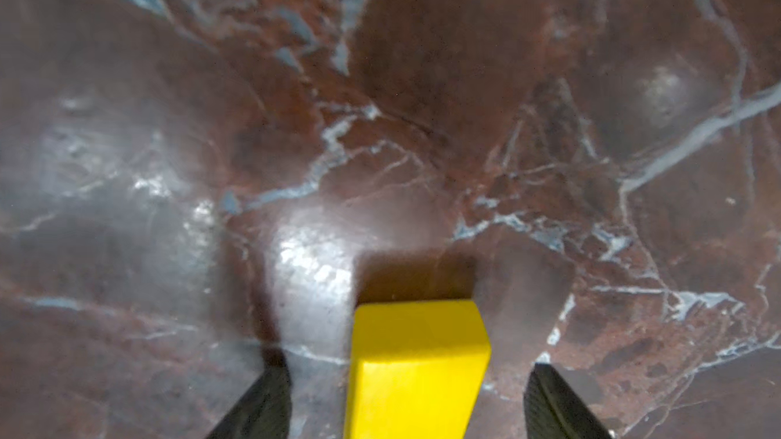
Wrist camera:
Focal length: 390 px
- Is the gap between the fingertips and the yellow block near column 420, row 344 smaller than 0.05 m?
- yes
